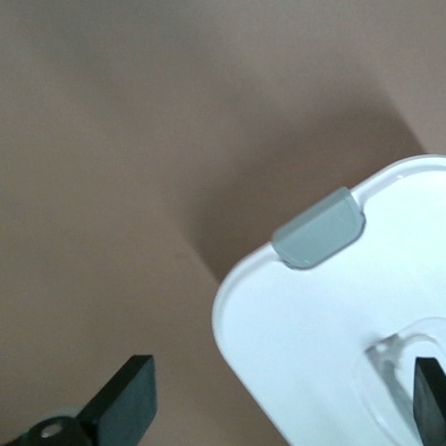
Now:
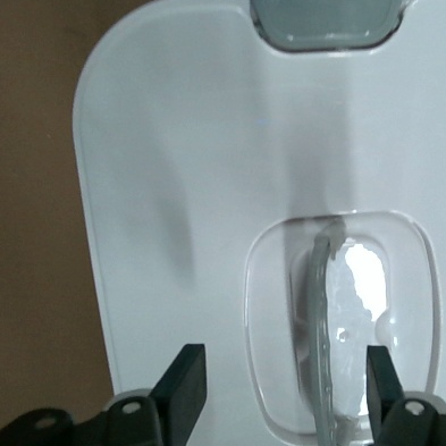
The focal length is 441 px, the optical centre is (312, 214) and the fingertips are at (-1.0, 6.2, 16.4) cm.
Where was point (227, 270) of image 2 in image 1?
[346, 394]
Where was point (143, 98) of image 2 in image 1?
[250, 332]
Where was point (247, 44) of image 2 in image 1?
[287, 277]
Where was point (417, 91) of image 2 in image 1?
[398, 246]
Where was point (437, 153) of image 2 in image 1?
[432, 273]
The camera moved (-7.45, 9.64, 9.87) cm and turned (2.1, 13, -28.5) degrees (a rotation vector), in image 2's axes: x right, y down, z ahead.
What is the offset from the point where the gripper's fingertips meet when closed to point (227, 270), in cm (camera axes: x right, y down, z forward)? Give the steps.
In image 1: (346, 394)
Lens distortion: small
Corrected for the turn = (346, 394) rotated by (-2.1, -13, 28.5) degrees = (150, 388)
Shift in y = 388 − 270 = 118 px
Pixels from centre = 388 − 214 = 174 px
Depth = (focal length × move down − pixels from centre × move ahead) ÷ shift = (441 × 9.64 − 174 × 9.87) ÷ 118 = (4251.24 − 1717.38) ÷ 118 = 2533.86 ÷ 118 = 21.5 cm
Right of the camera = (x − centre x) × depth ÷ focal length = (227 − 312) × 21.5 ÷ 441 = -4.1 cm
Down from the camera = (y − centre y) × depth ÷ focal length = (270 − 214) × 21.5 ÷ 441 = 2.7 cm
Offset = (right, down, depth) − fingertips = (-4.1, 2.7, 21.5) − (-1.0, 6.2, 16.4) = (-3.1, -3.5, 5.1) cm
Is that point where the fingertips would close? no
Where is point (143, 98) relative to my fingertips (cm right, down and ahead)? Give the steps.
In image 1: (250, 332)
Lens distortion: small
Corrected for the turn = (250, 332) rotated by (-2.1, -13, 28.5) degrees = (87, 285)
Shift in y = 285 − 98 = 187 px
Pixels from centre = 285 − 214 = 71 px
Depth = (focal length × move down − pixels from centre × move ahead) ÷ shift = (441 × 9.64 − 71 × 9.87) ÷ 187 = (4251.24 − 700.77) ÷ 187 = 3550.47 ÷ 187 = 19.0 cm
Right of the camera = (x − centre x) × depth ÷ focal length = (143 − 312) × 19.0 ÷ 441 = -7.3 cm
Down from the camera = (y − centre y) × depth ÷ focal length = (98 − 214) × 19.0 ÷ 441 = -5.0 cm
Offset = (right, down, depth) − fingertips = (-7.3, -5.0, 19.0) − (-1.0, 6.2, 16.4) = (-6.3, -11.2, 2.6) cm
Is that point where the fingertips would close? no
